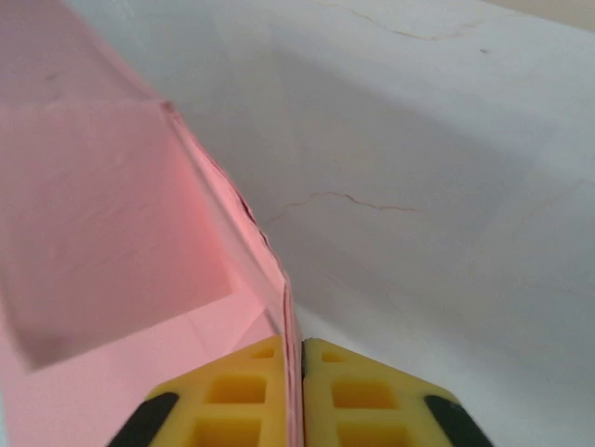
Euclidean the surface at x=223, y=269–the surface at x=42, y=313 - 11cm
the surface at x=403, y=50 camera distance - 31cm
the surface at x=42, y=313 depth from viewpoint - 22cm
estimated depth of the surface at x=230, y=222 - 25cm
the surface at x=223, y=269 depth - 23cm
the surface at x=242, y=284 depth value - 23cm
